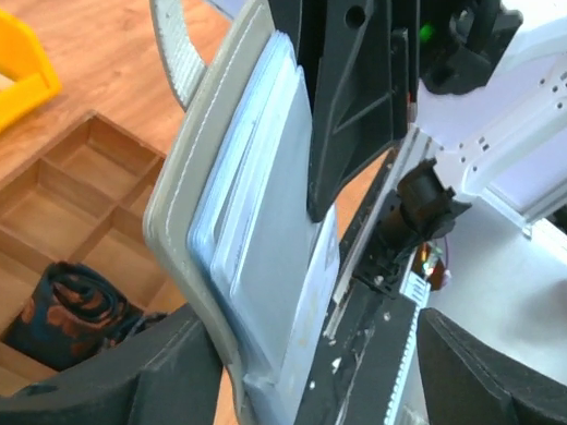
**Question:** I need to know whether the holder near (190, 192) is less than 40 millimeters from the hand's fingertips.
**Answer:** No

